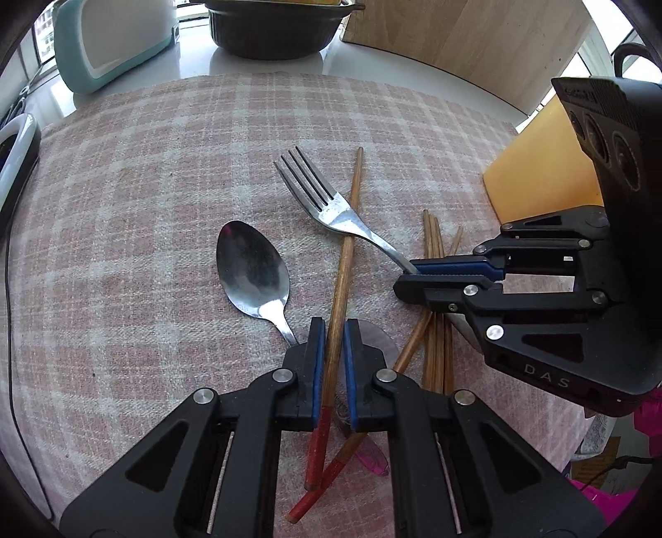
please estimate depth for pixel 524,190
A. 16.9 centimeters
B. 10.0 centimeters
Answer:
A.
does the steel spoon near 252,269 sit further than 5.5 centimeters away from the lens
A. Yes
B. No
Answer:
A.
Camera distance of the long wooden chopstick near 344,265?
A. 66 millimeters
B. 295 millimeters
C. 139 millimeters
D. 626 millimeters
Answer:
C.
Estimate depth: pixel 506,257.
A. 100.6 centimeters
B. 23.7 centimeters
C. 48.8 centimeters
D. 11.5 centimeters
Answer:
D.
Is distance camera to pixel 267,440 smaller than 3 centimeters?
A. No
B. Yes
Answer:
A.
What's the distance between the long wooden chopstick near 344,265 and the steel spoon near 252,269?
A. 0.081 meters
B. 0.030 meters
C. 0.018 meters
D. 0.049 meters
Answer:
D.
